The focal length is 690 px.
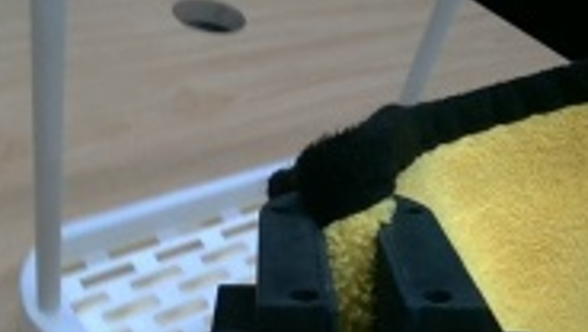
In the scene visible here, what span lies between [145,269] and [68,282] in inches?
1.15

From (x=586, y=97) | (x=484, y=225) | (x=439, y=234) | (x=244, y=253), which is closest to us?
(x=439, y=234)

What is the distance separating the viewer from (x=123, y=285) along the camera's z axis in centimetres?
25.4

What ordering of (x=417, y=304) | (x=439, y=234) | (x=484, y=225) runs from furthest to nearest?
(x=484, y=225) > (x=439, y=234) > (x=417, y=304)

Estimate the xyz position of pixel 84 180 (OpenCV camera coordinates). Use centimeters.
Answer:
(-9.5, 0.7, 31.1)

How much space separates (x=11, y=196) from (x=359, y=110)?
0.209 meters

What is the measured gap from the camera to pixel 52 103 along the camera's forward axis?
17.0 centimetres

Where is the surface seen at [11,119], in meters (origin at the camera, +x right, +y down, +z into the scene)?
(-0.137, -0.022, 0.332)

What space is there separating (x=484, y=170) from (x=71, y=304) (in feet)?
0.528

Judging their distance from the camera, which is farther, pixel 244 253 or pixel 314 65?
pixel 314 65

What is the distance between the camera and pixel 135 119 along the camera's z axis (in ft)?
1.171

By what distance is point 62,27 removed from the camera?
0.518 ft

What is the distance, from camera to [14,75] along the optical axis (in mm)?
363

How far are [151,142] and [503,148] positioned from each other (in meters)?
0.229

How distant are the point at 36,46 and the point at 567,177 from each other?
0.125 metres

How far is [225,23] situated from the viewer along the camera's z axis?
1.530 feet

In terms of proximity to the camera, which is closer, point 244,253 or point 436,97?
point 244,253

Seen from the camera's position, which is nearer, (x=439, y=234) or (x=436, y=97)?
(x=439, y=234)

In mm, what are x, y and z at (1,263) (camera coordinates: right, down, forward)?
(-114, 38, 263)

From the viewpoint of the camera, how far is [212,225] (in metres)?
0.291

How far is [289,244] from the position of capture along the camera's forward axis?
0.093m

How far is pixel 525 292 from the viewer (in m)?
0.146

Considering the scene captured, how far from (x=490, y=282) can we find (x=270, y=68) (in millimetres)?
311
